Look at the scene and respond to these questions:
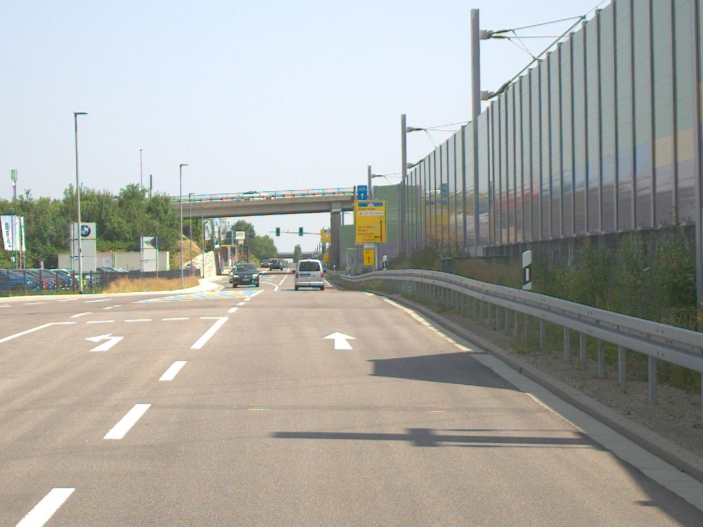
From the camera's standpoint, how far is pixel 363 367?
76.4 feet

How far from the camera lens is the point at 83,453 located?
13950 mm

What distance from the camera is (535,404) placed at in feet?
61.2

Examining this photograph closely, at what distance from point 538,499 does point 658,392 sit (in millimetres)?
7726

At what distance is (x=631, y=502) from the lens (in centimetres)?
1167

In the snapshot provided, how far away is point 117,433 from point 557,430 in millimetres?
3658

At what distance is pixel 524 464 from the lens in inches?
534

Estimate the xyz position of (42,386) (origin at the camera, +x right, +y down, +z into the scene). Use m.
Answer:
(-3.29, 1.30, 20.51)

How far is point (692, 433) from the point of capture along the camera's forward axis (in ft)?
50.6

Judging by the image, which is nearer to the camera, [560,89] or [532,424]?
[532,424]

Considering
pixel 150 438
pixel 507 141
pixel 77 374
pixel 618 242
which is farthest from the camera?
pixel 507 141

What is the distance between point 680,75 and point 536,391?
582 inches

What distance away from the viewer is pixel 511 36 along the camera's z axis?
70010 millimetres

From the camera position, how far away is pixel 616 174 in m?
40.2

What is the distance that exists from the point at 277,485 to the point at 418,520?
165 centimetres

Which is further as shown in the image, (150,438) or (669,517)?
(150,438)

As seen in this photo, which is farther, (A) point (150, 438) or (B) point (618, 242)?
(B) point (618, 242)

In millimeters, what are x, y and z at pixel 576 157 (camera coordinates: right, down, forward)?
(5341, -2510, 46155)

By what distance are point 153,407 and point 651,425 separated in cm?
458

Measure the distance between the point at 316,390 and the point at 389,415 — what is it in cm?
253

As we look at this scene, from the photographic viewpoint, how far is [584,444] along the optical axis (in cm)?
1500

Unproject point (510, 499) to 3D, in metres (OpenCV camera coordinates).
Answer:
(0.97, 1.42, 11.76)

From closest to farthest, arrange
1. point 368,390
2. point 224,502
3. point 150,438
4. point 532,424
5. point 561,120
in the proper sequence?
point 224,502 < point 150,438 < point 532,424 < point 368,390 < point 561,120
